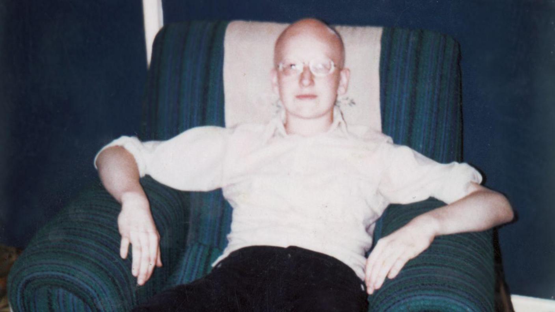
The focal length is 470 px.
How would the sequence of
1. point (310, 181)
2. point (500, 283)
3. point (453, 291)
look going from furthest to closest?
1. point (500, 283)
2. point (310, 181)
3. point (453, 291)

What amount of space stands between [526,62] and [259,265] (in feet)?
3.98

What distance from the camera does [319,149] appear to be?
1460 mm

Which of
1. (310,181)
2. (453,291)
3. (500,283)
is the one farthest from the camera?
(500,283)

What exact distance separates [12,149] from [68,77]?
0.42m

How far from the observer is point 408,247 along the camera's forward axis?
115 centimetres

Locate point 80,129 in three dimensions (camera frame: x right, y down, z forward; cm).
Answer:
(-87, -12, 206)

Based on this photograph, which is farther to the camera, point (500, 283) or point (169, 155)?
point (500, 283)

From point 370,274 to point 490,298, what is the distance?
0.27 metres

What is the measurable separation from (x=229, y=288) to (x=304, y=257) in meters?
0.21

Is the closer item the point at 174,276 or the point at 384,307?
the point at 384,307

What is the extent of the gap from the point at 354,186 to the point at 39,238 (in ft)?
2.84

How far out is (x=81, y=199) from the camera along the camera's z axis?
136cm

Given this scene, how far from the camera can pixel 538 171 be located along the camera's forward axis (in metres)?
1.80

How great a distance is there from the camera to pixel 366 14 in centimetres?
181

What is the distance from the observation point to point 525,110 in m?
1.75

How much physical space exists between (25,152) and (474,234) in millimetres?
1850

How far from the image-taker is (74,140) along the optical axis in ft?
6.79

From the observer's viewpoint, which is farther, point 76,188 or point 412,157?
point 76,188

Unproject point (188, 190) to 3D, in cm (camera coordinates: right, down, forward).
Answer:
(-31, 12, 163)

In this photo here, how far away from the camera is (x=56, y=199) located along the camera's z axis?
2.15 metres

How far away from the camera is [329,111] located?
1.51m

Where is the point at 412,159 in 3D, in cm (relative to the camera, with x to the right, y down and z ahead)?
(41, 1, 141)
